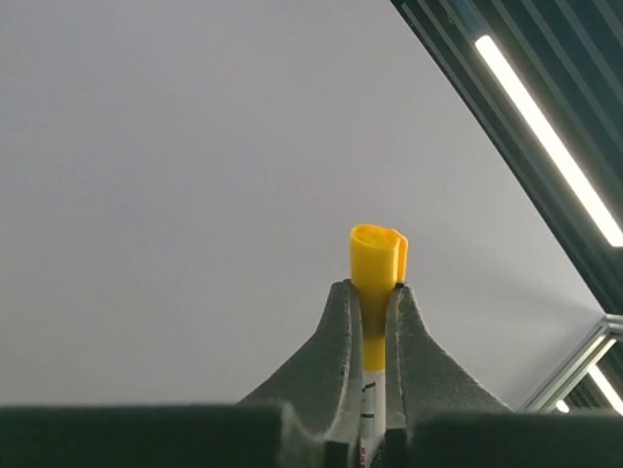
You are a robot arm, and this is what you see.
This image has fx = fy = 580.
Farther one, the surface at 607,85 or the surface at 393,210? Answer in JSON. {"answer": "surface at 607,85"}
Farther one, the surface at 541,69 or the surface at 330,154? Answer in JSON. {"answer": "surface at 541,69"}
Farther one, the surface at 539,158 or the surface at 391,83? Answer in JSON. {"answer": "surface at 539,158"}
How far off is the surface at 522,103 from whoever took this picture? Give it in centimetres. Answer in JSON. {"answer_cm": 284}
